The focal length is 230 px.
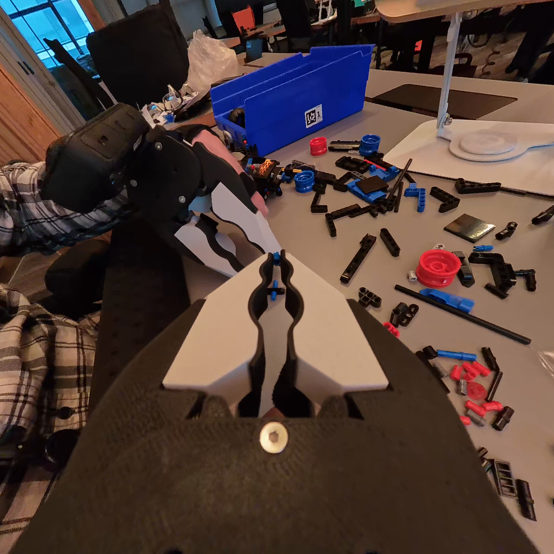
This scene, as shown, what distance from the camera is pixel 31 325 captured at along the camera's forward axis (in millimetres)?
232

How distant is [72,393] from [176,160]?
0.24 m

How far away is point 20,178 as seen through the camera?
10.82 inches

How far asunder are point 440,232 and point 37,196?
0.46 metres

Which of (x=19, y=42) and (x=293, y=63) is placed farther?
(x=19, y=42)

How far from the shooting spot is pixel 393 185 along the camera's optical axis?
12.63 inches

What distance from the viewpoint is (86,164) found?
0.12m

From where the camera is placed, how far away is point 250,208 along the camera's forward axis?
0.21 meters

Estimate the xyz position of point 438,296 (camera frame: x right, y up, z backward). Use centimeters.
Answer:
(13.8, -1.7, -19.9)

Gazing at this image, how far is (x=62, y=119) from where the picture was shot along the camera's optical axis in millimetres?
3713

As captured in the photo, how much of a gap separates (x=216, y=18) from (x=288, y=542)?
7.44 meters

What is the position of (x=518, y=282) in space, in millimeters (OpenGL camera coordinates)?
(205, -4, -198)

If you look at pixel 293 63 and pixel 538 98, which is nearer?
pixel 538 98

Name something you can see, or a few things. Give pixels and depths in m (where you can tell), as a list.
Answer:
- red wheel (437,268): 0.212 m
- long black axle (461,314): 0.189 m
- small blue pin (276,258)
- grey table (315,239): 0.289 m
- partly built car (265,177): 0.318 m
- blue bin (299,99): 0.432 m

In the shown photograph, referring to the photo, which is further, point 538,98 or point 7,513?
point 538,98

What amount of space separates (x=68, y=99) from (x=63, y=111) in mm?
687

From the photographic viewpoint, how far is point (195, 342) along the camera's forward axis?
7.5cm

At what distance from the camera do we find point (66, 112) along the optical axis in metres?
3.99
